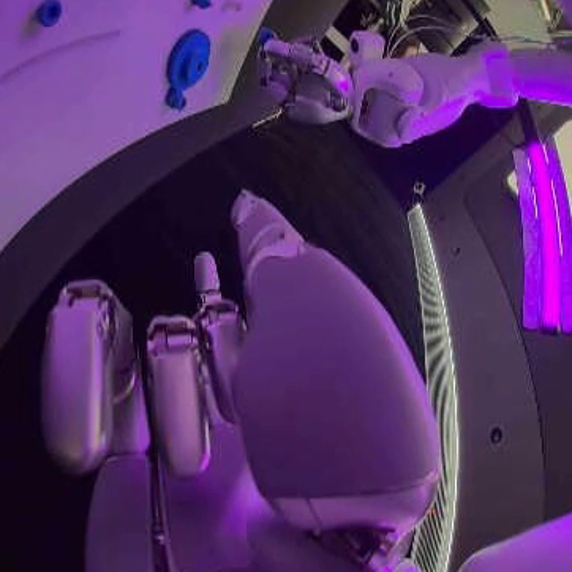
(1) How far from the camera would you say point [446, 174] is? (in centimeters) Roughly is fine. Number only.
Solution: 209
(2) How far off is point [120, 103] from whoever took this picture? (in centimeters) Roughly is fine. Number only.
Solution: 14
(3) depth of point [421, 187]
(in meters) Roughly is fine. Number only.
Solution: 2.33
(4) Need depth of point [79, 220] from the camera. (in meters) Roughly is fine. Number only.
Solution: 0.18
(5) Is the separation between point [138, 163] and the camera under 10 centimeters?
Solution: No
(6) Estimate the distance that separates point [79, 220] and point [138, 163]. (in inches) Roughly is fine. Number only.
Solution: 4
